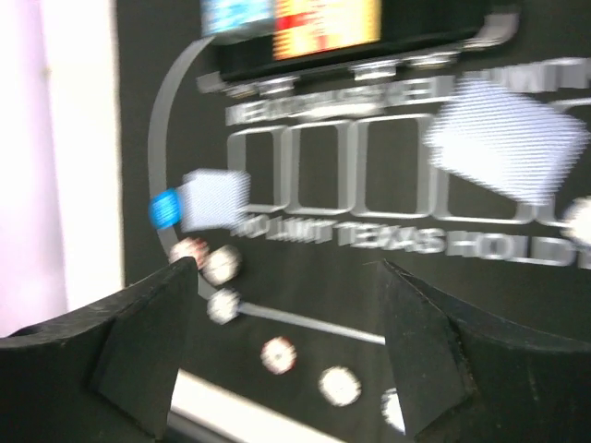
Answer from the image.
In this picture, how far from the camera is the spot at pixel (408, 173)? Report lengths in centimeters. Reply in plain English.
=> It's roughly 33.7cm from the lens.
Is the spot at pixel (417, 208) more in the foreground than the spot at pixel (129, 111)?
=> Yes.
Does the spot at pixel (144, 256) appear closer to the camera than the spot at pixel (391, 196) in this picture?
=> No.
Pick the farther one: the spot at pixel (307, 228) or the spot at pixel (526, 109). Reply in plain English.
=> The farther one is the spot at pixel (307, 228).
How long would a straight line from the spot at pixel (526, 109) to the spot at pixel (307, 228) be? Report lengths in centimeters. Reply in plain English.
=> 22.8cm
